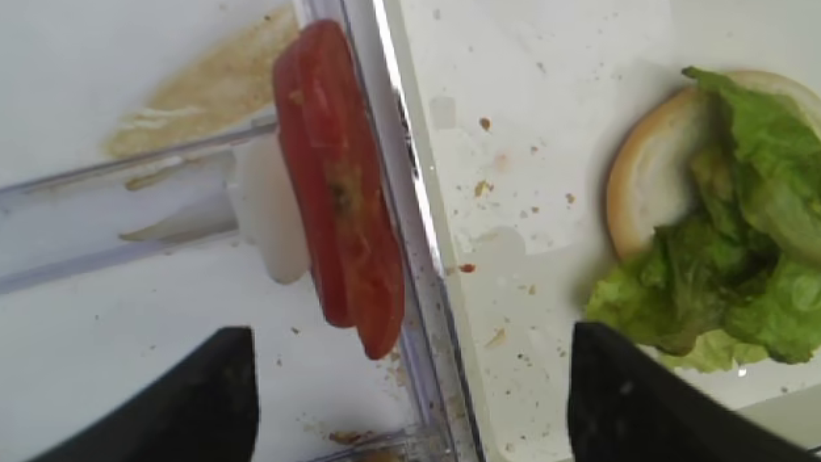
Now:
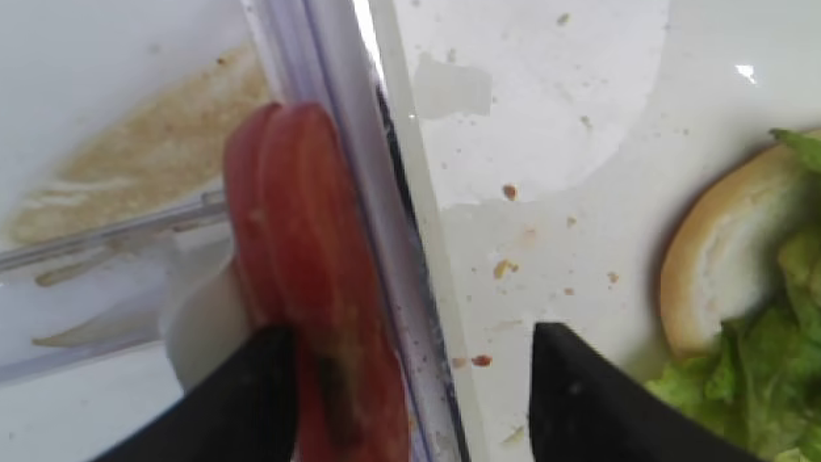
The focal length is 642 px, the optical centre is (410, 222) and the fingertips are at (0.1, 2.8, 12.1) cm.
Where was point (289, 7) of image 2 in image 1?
out of view
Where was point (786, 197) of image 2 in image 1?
[696, 121]
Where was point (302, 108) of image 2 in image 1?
[330, 22]
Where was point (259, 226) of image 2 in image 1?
[296, 101]
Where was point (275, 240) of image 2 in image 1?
[306, 105]
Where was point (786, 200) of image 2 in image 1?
[697, 124]
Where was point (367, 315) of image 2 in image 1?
[369, 180]
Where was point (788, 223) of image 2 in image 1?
[700, 143]
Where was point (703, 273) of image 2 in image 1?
[635, 184]
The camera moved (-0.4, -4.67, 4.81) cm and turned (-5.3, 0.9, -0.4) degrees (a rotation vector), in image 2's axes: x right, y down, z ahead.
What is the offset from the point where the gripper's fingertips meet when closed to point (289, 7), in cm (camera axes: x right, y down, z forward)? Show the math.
Same point in image 1: out of view, so can't triangulate
Depth by eye ≈ 14.7 cm
Right of the camera = (x − centre x) × depth ÷ focal length = (289 − 410) × 14.7 ÷ 642 = -2.8 cm
Down from the camera = (y − centre y) × depth ÷ focal length = (7 − 222) × 14.7 ÷ 642 = -4.9 cm
From the fingertips = (right, down, depth) − fingertips = (-2.8, -4.9, 14.7) − (0.1, 2.8, 12.1) = (-2.9, -7.7, 2.6) cm
Between the fingers? no
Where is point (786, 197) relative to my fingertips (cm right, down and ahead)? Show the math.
Same point in image 1: (696, 121)
Lens distortion: small
Corrected for the turn = (696, 121) rotated by (5.3, -0.9, 0.4) degrees = (690, 62)
Parallax in y = 62 − 197 = -135 px
Pixels from centre = 62 − 222 = -160 px
Depth = (focal length × move down − pixels from centre × move ahead) ÷ parallax = (642 × (-4.67) − (-160) × 4.81) ÷ (-135) = (-2998.14 − (-769.6)) ÷ (-135) = -2228.54 ÷ (-135) = 16.5 cm
Right of the camera = (x − centre x) × depth ÷ focal length = (786 − 410) × 16.5 ÷ 642 = 9.7 cm
Down from the camera = (y − centre y) × depth ÷ focal length = (197 − 222) × 16.5 ÷ 642 = -0.6 cm
From the fingertips = (right, down, depth) − fingertips = (9.7, -0.6, 16.5) − (0.1, 2.8, 12.1) = (9.6, -3.4, 4.4) cm
Between the fingers? no
